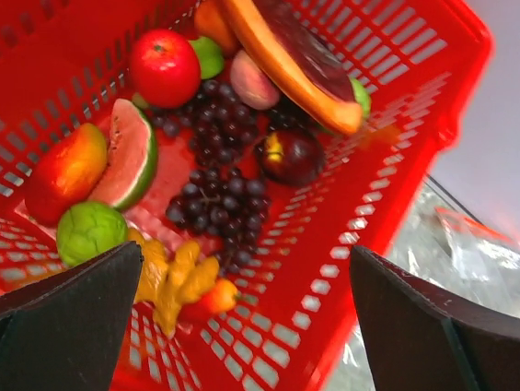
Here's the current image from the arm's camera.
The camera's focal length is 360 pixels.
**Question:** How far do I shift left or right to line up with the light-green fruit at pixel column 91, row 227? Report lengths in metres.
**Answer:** 0.160 metres left

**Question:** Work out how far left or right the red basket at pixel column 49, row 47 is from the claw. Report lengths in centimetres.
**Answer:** 16.1 centimetres left

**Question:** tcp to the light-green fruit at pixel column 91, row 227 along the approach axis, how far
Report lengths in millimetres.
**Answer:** 126 millimetres

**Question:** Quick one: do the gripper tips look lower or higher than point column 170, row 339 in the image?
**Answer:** higher

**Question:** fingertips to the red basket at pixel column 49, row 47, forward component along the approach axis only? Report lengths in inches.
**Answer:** 7.5 inches

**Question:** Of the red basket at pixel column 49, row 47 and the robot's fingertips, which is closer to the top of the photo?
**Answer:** the red basket at pixel column 49, row 47

